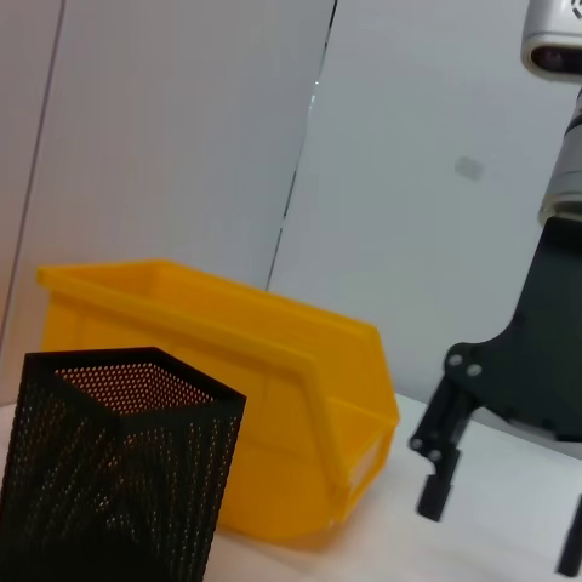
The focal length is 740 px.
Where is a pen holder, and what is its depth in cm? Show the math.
Location: (114, 474)
Endpoints: (8, 453), (223, 491)
Apparent span = sqrt((223 - 8)**2 + (491 - 453)**2) = 218 px
Physical span ~ 9.6 cm
Depth = focal length * physical span / apparent span = 740 * 9.6 / 218 = 32.6 cm
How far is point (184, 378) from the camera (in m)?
0.374
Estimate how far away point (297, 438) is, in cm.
41.7
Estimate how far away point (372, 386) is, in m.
0.536
